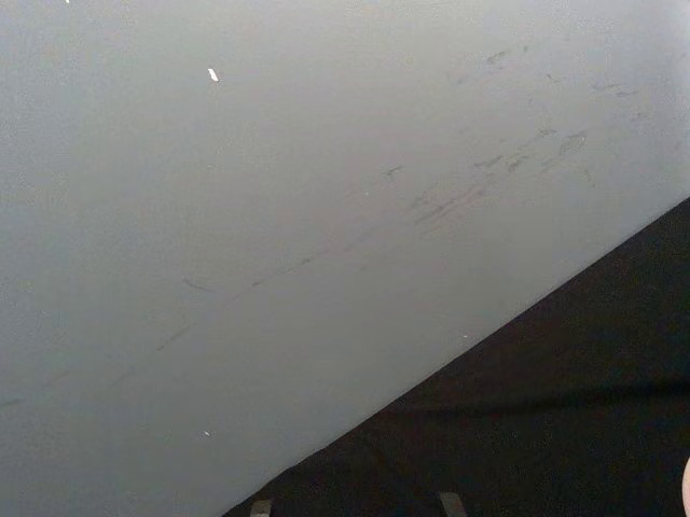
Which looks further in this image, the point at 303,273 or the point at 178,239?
the point at 303,273

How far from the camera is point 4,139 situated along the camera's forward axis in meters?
0.296

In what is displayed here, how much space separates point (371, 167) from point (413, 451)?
0.242 meters

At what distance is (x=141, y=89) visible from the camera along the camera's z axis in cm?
32.0

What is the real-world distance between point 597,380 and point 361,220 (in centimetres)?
23.0

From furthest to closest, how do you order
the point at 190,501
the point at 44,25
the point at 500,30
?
the point at 500,30
the point at 190,501
the point at 44,25

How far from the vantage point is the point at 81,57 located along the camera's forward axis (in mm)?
305

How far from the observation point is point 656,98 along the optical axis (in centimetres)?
48.9

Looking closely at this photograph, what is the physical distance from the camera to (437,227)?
414 mm

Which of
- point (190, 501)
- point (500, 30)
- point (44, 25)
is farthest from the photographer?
point (500, 30)

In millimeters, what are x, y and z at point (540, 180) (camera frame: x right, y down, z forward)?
(205, -76, 448)

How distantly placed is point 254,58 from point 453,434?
1.113ft

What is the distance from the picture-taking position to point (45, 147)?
11.96 inches

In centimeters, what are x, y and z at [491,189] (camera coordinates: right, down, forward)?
(14.6, -6.4, 42.9)

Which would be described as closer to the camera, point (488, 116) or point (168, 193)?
point (168, 193)

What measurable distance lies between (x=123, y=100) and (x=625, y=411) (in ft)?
1.415

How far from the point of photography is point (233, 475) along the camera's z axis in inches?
14.75

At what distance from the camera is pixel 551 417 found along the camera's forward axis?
307 mm

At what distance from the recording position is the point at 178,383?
35.2 cm

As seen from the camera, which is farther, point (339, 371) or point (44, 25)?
point (339, 371)

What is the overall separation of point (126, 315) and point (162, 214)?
8.4 cm

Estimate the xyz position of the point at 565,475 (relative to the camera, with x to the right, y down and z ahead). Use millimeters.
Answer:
(138, 141, 266)

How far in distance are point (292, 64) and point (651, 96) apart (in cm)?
42.0
